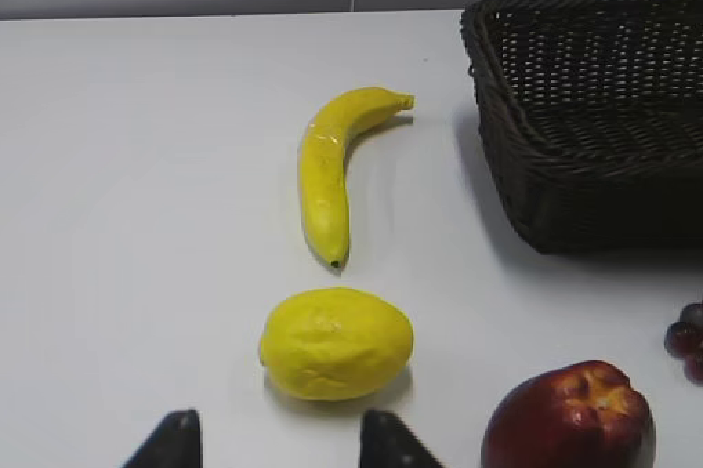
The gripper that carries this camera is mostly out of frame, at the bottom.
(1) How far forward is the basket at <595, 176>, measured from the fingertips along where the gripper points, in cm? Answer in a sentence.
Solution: The basket at <595, 176> lies ahead of the gripper tips, along the gripper axis, by 26.1cm.
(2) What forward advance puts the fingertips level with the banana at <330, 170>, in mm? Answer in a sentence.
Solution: The axial distance from the jaws to the banana at <330, 170> is 377mm.
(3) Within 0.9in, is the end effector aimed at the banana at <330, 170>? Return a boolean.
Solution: false
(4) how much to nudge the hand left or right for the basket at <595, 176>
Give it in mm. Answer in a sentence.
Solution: The side offset from the fingertips to the basket at <595, 176> works out to 171mm right.
